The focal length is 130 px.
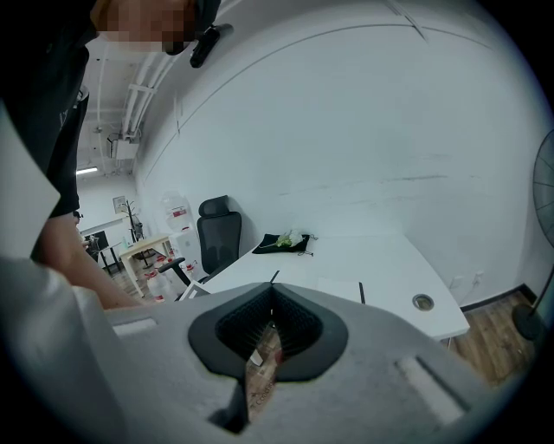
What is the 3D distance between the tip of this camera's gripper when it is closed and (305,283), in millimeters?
393

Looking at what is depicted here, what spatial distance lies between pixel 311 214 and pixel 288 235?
0.636 ft

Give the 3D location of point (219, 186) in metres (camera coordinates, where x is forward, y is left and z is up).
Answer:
(1.107, 0.501, 0.303)

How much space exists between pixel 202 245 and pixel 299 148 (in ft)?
3.788

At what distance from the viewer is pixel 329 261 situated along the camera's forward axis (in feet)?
1.756

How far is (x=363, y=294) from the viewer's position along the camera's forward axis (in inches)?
12.44

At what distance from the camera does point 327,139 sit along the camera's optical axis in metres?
0.624

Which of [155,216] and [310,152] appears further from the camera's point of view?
[155,216]

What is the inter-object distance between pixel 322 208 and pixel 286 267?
40.1 centimetres

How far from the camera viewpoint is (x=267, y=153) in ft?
2.660

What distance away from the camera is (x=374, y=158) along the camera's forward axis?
54.0 centimetres

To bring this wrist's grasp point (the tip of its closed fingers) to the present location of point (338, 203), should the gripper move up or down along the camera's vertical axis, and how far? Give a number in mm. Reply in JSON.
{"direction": "up", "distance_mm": 146}

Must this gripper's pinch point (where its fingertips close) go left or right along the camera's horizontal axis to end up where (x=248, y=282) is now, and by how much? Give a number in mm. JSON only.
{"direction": "left", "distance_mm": 105}

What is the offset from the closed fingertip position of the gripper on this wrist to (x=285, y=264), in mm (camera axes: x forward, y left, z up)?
(480, -53, -155)

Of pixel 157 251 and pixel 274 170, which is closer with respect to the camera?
pixel 274 170

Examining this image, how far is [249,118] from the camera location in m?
0.797

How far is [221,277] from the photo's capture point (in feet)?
1.848

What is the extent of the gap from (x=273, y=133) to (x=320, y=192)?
479 mm

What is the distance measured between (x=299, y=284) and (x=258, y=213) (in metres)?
0.639

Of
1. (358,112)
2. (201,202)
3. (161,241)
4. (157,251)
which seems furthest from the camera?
(157,251)

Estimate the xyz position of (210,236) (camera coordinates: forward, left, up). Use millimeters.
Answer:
(1120, 586, -149)

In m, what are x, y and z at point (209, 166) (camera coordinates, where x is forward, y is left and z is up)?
(1.110, 0.623, 0.506)

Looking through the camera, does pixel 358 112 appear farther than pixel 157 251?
No

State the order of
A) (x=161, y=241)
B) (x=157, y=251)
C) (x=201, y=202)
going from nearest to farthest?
(x=201, y=202) → (x=161, y=241) → (x=157, y=251)

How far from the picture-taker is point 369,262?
448 mm

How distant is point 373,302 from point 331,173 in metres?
0.625

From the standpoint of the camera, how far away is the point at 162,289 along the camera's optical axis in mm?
1219
